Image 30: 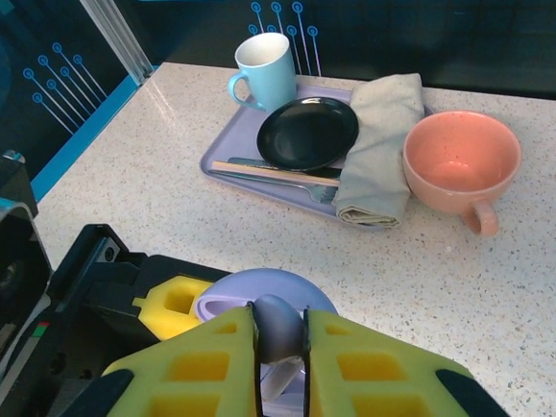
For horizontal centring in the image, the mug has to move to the left.
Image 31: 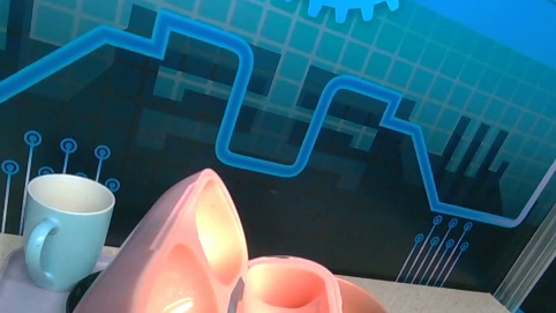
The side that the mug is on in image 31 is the left.
